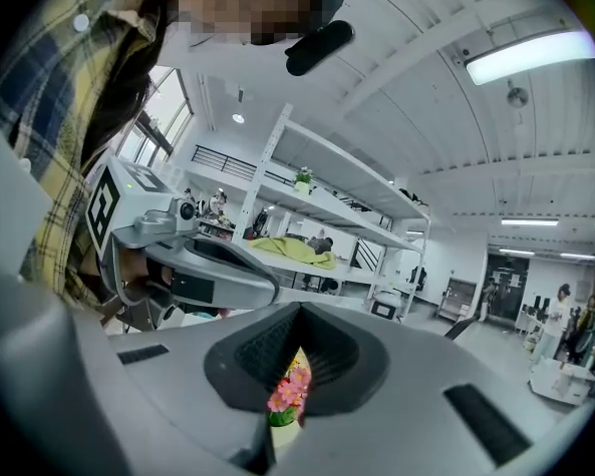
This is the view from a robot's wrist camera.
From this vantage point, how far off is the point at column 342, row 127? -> 1594 millimetres
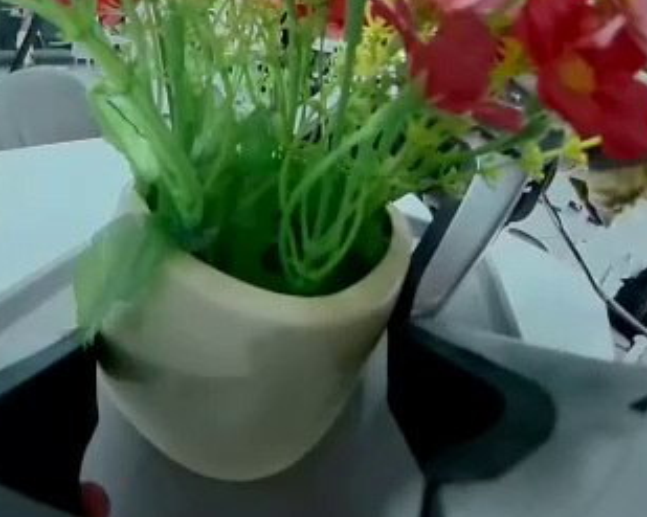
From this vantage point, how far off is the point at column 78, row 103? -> 591 millimetres
